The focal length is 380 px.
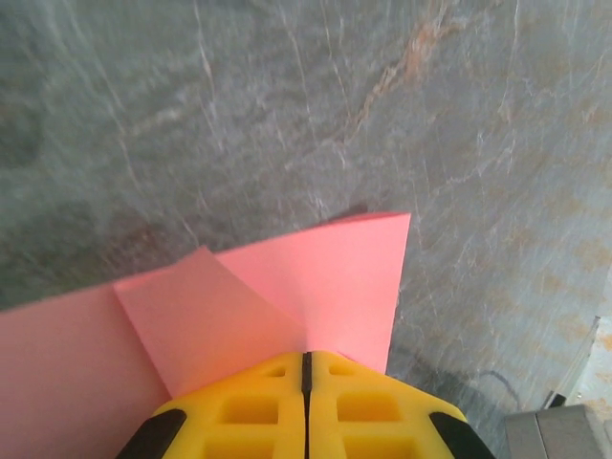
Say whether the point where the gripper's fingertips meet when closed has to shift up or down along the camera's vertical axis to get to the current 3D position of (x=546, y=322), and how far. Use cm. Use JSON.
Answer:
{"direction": "down", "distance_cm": 4.3}

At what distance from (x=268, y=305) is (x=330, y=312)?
2.1 cm

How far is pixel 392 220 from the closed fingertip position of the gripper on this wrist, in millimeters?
45

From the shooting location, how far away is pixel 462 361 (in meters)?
0.18

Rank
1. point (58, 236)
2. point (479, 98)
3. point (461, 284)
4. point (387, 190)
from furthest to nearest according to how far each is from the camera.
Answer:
point (461, 284), point (479, 98), point (387, 190), point (58, 236)

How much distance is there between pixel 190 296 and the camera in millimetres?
69

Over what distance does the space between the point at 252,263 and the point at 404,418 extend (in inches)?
1.54

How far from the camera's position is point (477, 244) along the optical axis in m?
0.16

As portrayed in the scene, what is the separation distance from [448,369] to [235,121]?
0.520 feet

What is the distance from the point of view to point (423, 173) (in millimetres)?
114

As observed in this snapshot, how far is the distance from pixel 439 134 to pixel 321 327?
0.223 feet

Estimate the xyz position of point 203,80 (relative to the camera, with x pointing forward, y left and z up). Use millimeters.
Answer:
(60, 16, 24)

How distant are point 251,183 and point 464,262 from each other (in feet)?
0.38

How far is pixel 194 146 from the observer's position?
62mm

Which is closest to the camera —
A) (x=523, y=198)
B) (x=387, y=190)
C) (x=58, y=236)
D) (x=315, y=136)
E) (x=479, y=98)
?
(x=58, y=236)

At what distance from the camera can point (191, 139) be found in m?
0.06

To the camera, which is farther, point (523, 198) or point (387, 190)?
point (523, 198)

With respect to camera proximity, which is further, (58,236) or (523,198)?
(523,198)

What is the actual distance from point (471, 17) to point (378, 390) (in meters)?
0.11

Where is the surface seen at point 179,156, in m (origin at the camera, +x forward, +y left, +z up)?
(0.061, 0.020, 0.012)

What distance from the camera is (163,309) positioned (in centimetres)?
6.5

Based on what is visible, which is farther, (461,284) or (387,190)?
(461,284)

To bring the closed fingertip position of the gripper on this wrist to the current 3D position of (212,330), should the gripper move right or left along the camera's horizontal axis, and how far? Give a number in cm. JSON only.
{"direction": "left", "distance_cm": 1.9}

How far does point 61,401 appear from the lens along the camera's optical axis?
0.06m

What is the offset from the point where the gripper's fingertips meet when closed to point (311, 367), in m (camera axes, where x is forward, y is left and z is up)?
(-0.013, -0.001, 0.005)

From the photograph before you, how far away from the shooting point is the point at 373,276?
0.350 ft

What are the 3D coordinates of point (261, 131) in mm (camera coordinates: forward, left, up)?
(70, 7, 18)
